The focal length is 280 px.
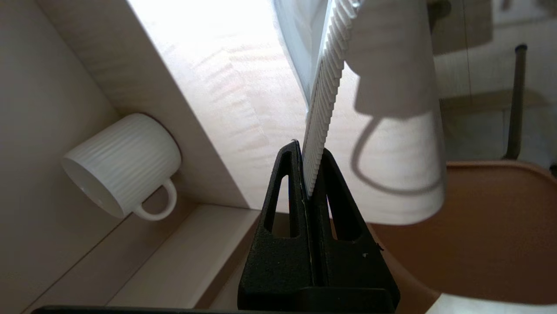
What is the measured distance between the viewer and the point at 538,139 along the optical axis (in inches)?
34.70

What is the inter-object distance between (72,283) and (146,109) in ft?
0.709

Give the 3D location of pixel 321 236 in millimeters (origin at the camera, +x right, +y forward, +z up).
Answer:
(12, 86, -24)

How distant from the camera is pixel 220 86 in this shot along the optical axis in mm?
253

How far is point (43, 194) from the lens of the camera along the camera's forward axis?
12.17 inches

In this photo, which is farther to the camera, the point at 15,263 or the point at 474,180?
the point at 474,180

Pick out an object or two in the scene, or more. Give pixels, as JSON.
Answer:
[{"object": "printed bag", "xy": [300, 48]}, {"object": "white comb", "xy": [323, 100]}]

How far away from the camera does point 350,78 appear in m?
0.192

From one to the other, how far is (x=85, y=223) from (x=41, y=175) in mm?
72

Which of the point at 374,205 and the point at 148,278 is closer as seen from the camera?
the point at 374,205

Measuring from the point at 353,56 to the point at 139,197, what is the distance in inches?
10.59

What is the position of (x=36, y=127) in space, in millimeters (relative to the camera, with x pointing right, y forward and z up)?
(-270, 308, 34)

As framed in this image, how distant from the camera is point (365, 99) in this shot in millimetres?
196

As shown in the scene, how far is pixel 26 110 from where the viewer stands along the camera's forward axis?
0.994 feet

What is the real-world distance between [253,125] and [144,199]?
0.174m

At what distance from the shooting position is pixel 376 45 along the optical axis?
17.7 centimetres

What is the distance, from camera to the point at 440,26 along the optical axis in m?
0.813

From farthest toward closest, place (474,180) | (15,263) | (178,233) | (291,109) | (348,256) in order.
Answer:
(474,180) → (178,233) → (15,263) → (291,109) → (348,256)
